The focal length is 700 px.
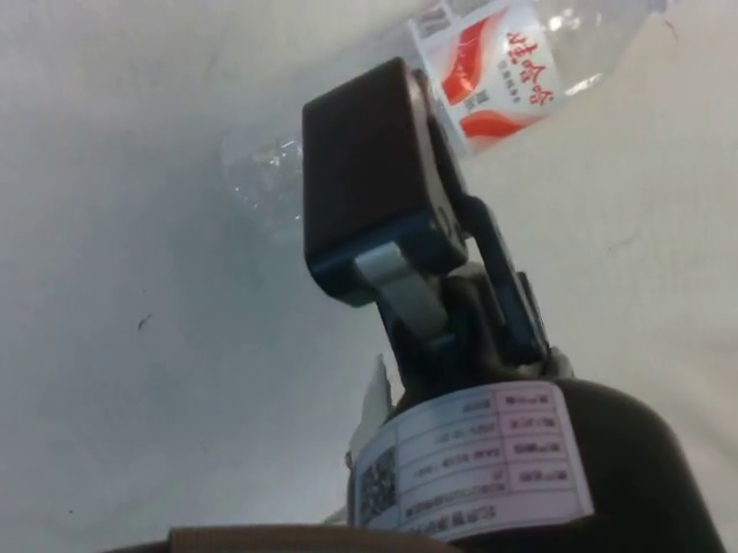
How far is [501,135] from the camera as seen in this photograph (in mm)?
317

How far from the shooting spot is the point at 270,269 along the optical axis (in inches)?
16.72

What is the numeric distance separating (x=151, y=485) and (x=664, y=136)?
1.423 feet

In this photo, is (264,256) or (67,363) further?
(67,363)

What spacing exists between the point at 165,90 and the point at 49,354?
0.20 meters

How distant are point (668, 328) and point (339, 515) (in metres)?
0.29

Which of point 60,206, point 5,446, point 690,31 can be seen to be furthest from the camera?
point 5,446

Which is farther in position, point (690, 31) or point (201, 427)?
point (201, 427)

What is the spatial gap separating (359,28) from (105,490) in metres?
0.40

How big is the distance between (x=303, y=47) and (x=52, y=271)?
200 millimetres

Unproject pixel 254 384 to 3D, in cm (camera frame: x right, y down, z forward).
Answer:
(-8.1, 6.6, 48.3)

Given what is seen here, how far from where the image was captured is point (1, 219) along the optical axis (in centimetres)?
39.0

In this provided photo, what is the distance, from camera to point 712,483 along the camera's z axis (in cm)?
59.6

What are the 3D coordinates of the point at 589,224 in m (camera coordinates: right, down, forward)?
(0.132, -0.039, 0.424)

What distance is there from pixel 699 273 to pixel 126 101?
35.8 centimetres

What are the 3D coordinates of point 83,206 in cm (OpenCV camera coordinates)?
(-15.8, -4.5, 38.9)

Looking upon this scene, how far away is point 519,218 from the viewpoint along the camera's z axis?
0.42m

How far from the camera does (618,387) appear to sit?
51.4 centimetres

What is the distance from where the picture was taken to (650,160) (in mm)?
400

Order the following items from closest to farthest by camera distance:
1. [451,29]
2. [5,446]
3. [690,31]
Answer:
[451,29]
[690,31]
[5,446]

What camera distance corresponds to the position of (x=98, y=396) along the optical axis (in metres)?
0.48

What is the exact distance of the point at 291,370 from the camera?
0.48 metres

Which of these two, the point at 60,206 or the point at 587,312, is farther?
the point at 587,312
